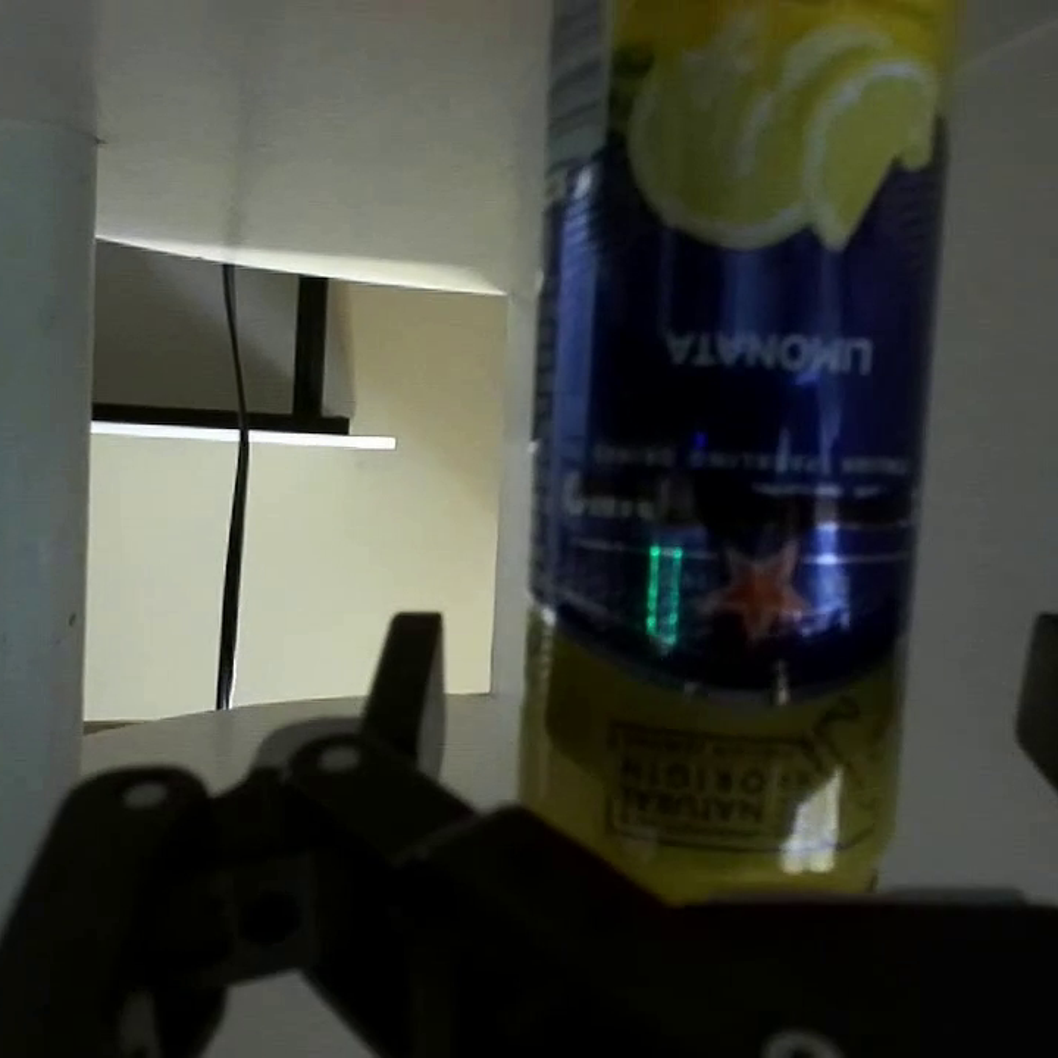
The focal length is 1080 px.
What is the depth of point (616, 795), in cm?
14.3
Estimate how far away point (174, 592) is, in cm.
232.1
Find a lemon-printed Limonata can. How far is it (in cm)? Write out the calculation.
Pixel: (733, 428)
Endpoints: (533, 435), (921, 456)
Size in pixels = √((921 − 533)² + (456 − 435)²) = 389 px
Real size ≈ 5.3 cm
Depth = focal length × real size ÷ size in pixels = 1080 × 5.3 ÷ 389 = 14.7 cm
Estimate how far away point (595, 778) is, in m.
0.14
